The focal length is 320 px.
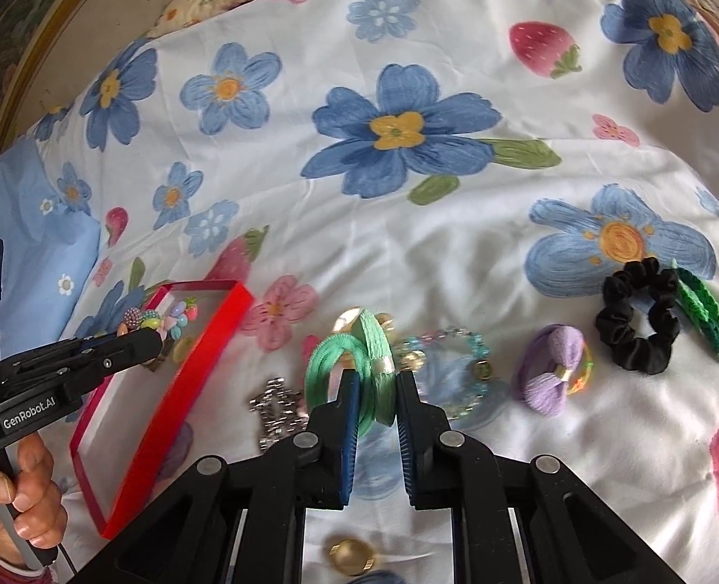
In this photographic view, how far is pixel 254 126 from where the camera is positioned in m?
0.452

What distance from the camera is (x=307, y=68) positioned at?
40.4 centimetres

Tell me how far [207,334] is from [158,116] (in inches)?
18.37

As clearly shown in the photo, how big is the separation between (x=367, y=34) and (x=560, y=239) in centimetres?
41.6

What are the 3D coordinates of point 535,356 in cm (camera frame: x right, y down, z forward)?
(9.9, 3.6, 15.7)

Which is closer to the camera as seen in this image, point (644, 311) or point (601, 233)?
point (644, 311)

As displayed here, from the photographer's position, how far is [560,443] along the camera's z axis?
12.9 cm

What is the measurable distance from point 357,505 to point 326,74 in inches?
20.78

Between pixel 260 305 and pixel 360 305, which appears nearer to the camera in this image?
pixel 360 305

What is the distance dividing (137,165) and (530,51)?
2.445ft

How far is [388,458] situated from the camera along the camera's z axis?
0.164m

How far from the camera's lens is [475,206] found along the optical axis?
0.267m

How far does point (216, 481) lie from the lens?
0.188 ft

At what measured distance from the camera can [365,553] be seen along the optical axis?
12.4cm

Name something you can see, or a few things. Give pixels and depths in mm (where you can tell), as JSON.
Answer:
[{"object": "green braided band", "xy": [702, 315]}, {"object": "pastel bead bracelet", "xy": [450, 371]}, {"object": "gold ring", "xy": [350, 556]}, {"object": "mint green hair tie", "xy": [352, 361]}, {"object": "black scrunchie", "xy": [635, 322], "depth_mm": 142}, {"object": "purple bow", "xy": [553, 371], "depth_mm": 143}]

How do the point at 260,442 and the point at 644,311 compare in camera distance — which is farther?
the point at 260,442

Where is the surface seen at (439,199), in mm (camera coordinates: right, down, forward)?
(75, -87, 284)

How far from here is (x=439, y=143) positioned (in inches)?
14.39
